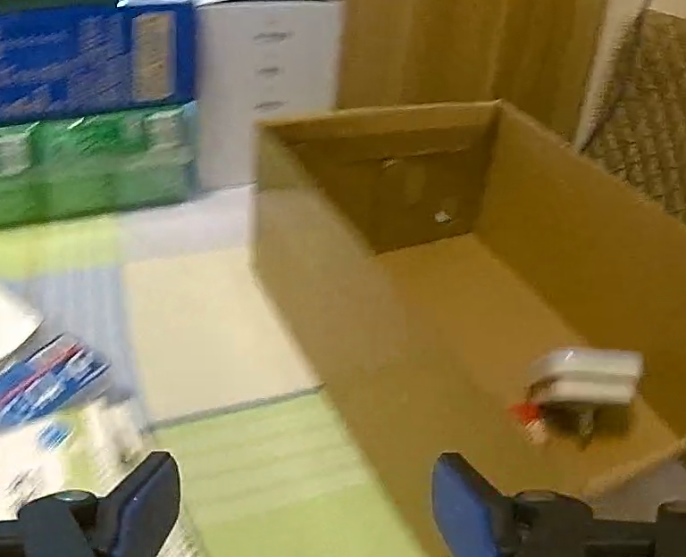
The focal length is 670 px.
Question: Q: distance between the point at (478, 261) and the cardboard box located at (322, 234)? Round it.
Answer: 9 inches

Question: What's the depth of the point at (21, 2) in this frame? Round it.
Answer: 17 inches

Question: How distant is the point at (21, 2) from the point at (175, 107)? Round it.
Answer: 6 inches

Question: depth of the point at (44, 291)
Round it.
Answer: 19 inches

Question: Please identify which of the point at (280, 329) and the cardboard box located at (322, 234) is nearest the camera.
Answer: the cardboard box located at (322, 234)

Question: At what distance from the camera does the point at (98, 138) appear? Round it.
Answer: 20 inches

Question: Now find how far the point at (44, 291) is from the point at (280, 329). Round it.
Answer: 8 inches

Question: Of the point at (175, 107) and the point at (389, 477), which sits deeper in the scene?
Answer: the point at (175, 107)

